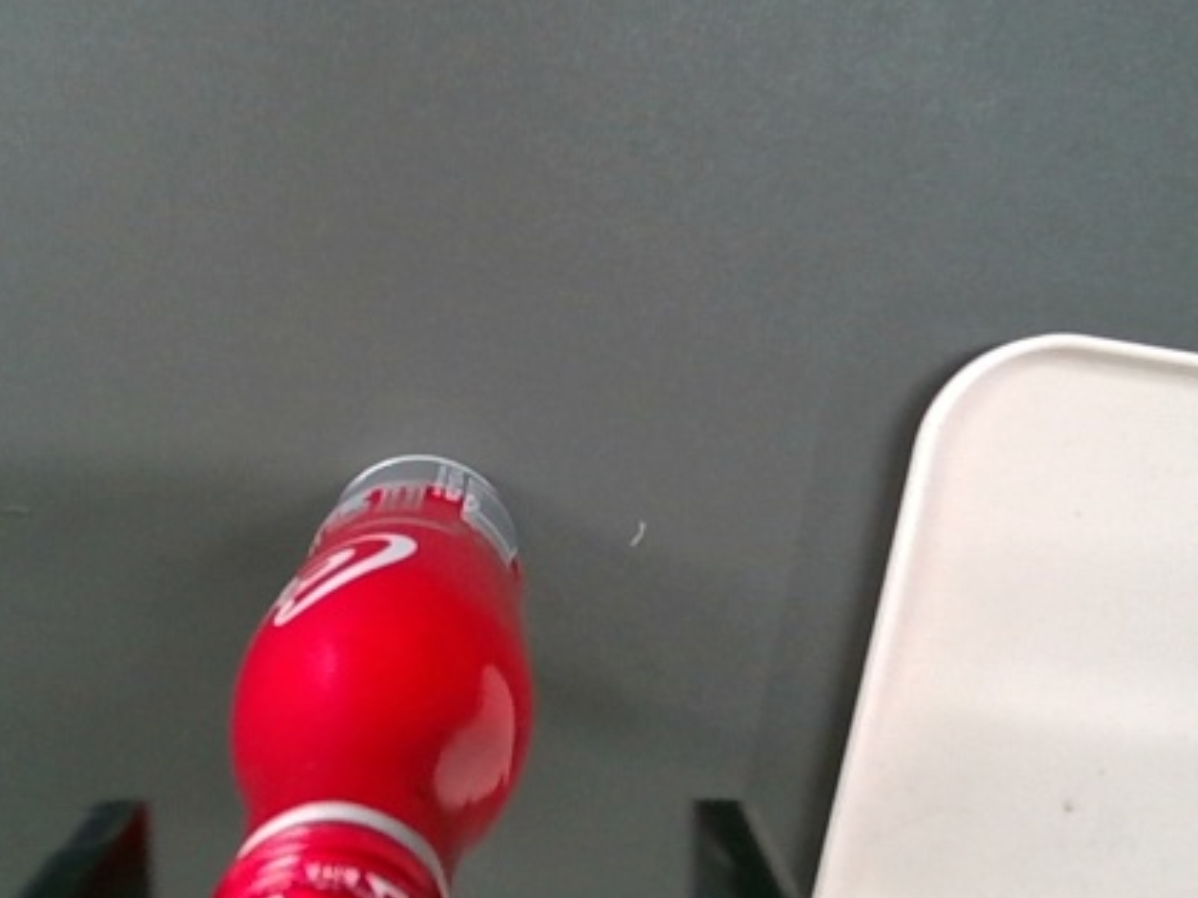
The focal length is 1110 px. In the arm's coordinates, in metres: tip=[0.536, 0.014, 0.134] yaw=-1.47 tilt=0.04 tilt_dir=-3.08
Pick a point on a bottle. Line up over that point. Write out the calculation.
Bottle: at (384, 696)
Where the gripper would land: (407, 834)
Error right in the picture ≈ -0.003 m
Error up in the picture ≈ 0.016 m
Picture right, in the arm's axes = (cos(yaw), sin(yaw)) = (cos(-1.47), sin(-1.47)) = (0.101, -0.995)
Picture up, in the arm's axes = (-sin(yaw), cos(yaw)) = (0.995, 0.101)
Move = error right × picture right + error up × picture up = -0.003 × (0.101, -0.995) + 0.016 × (0.995, 0.101) = (0.016, 0.005) m
Target = tip + move = (0.536, 0.014) + (0.016, 0.005) = (0.552, 0.019) m
Length of the move = √(0.016² + 0.005²) = 0.017 m
Lined up to begin with (within 0.02 m)? 0.017 < 0.02, so yes
